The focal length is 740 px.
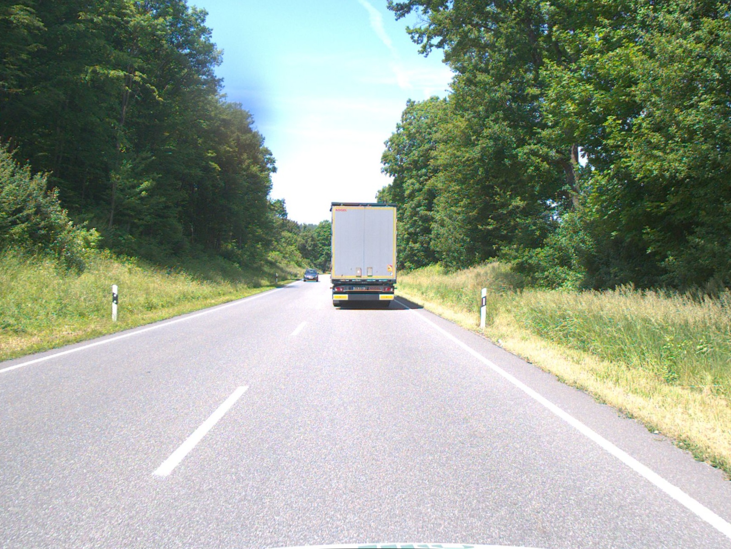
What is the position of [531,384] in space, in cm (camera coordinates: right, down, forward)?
(226, 143, 1003)

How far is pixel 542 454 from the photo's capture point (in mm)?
6136

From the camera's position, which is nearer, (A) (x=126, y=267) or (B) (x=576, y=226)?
(B) (x=576, y=226)

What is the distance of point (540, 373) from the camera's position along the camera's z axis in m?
11.2

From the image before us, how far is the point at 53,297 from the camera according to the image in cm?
2315

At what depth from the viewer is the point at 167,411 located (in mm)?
7915

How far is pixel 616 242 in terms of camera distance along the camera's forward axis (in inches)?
845

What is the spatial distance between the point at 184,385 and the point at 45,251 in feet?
80.1

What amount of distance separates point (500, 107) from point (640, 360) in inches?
700

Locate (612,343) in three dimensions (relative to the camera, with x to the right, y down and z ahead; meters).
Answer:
(4.57, 1.22, 13.60)

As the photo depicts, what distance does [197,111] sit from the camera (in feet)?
197

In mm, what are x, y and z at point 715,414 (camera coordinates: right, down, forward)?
(3610, 1374, 7557)

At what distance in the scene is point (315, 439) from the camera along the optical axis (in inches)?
265

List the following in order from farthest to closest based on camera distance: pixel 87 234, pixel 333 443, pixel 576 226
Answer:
pixel 87 234 → pixel 576 226 → pixel 333 443

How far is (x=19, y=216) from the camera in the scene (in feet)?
91.0

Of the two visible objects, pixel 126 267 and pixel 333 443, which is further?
pixel 126 267

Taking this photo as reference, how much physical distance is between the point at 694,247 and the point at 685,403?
844cm

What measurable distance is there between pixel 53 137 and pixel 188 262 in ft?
45.3

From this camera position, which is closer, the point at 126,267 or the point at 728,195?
the point at 728,195

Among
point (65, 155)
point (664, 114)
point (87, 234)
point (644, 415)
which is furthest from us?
point (65, 155)

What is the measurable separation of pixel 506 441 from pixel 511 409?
1.63 metres

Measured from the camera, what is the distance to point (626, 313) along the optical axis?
42.1 ft

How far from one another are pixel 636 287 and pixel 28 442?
16295mm
